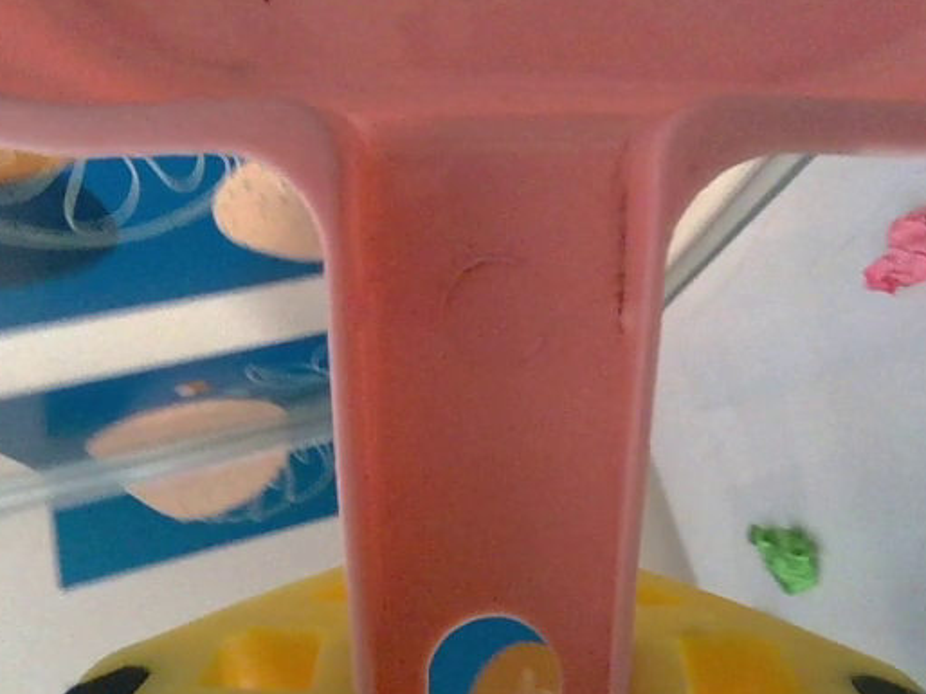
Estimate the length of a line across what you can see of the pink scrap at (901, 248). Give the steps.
Real span ≈ 4.3 cm
Edge pixels: (895, 221), (910, 284)
Span in the image = √((910 − 895)² + (284 − 221)²) = 65 px
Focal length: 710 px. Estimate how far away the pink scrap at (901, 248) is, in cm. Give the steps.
Depth = focal length × real span ÷ span in the image = 710 × 4.3 ÷ 65 = 47.0 cm
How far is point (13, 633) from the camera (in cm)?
80.1
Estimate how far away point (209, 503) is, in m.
0.882
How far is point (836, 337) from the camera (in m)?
0.561
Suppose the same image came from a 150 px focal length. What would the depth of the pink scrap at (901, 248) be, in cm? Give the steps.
Depth = focal length × real span ÷ span in the image = 150 × 4.3 ÷ 65 = 9.9 cm
